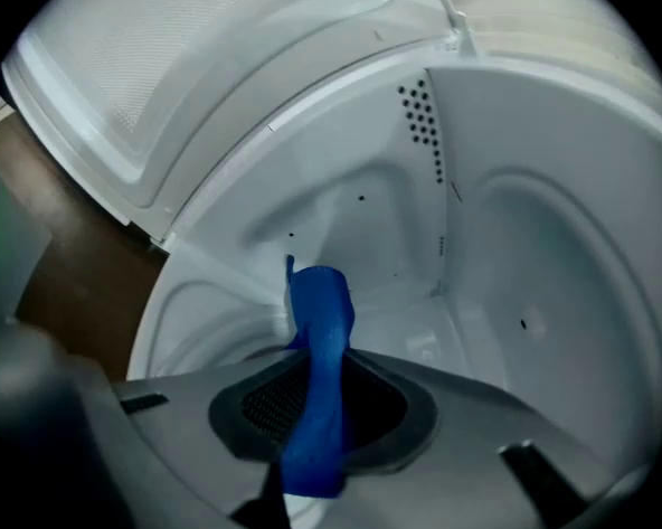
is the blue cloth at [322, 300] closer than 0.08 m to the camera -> No
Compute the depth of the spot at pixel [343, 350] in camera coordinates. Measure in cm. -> Maybe 10.0 cm.
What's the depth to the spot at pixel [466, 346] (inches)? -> About 6.5 in from the camera.
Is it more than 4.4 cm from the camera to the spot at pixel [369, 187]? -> Yes
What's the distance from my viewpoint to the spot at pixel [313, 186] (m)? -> The camera is 0.094 m from the spot at pixel [313, 186].
